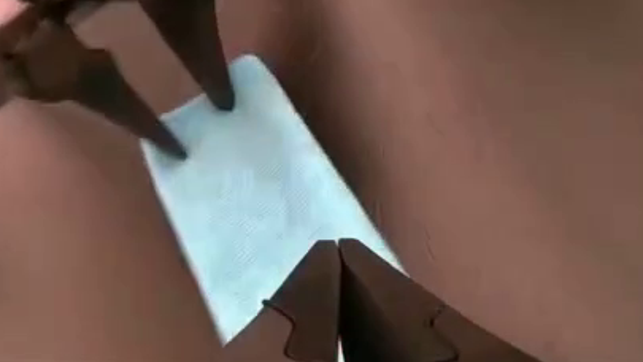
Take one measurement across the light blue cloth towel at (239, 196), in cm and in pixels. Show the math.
Physical span ≈ 8.3 cm
Opposite edges: (173, 227), (326, 156)
Span in pixels = √((326 − 173)² + (227 − 156)²) = 169 px
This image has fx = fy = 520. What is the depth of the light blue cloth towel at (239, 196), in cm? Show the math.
Depth = focal length × physical span / span in pixels = 520 × 8.3 / 169 = 25.5 cm
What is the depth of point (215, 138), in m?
0.269
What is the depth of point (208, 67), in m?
0.262
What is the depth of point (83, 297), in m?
0.259
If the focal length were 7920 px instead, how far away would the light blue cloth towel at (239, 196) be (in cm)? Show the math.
Depth = focal length × physical span / span in pixels = 7920 × 8.3 / 169 = 389.0 cm
